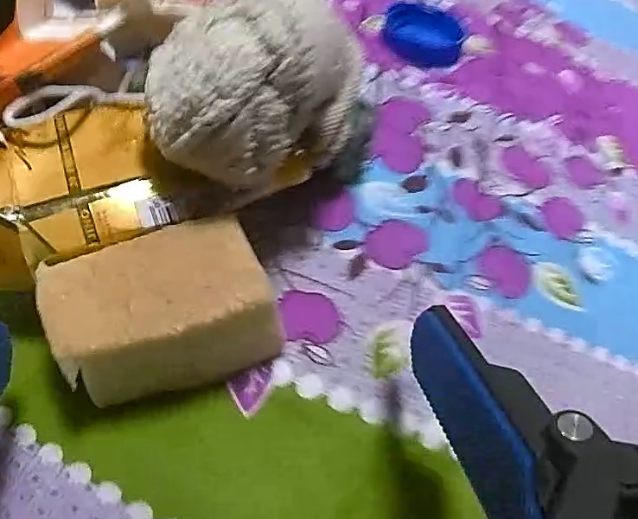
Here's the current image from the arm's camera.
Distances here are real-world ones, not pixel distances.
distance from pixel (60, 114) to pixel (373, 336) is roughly 10.4 centimetres
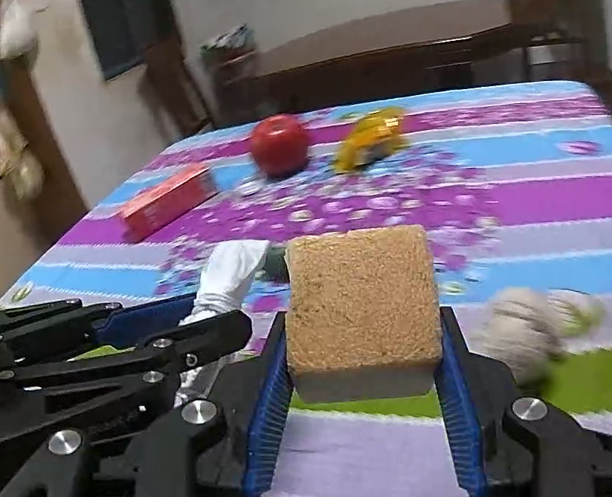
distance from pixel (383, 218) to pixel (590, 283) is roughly 19.9 centimetres
